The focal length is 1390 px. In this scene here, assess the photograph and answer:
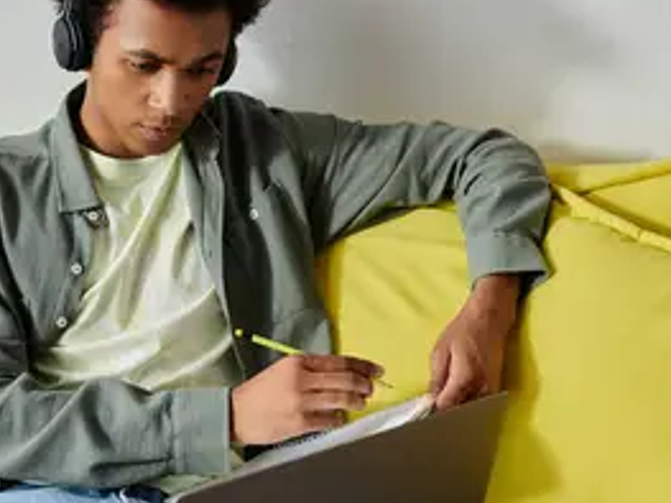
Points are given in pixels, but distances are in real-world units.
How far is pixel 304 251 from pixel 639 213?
0.41m

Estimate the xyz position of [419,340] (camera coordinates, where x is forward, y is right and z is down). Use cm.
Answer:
(162, 10, 10)

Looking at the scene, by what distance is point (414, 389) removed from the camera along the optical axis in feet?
5.25

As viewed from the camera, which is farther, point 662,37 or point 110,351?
point 662,37

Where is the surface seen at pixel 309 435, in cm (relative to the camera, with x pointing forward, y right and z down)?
(148, -3, 20)

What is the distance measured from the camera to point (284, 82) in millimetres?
1908

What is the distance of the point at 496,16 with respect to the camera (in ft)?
6.16

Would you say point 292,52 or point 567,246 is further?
point 292,52

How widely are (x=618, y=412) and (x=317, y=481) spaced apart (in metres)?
0.48

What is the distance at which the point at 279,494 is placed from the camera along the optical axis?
111 cm

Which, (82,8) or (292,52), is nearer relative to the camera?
(82,8)

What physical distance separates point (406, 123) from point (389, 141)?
1.9 inches

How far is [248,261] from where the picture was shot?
5.37 ft

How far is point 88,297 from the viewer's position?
158 cm

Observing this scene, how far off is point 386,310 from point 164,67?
0.39 metres

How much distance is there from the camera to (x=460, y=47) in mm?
1889

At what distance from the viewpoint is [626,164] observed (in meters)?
1.82

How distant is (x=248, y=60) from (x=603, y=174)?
50 cm

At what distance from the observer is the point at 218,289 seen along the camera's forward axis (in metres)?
1.60

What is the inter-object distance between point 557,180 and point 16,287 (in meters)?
0.69

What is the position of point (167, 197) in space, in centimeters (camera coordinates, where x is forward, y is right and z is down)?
(164, -20, -6)
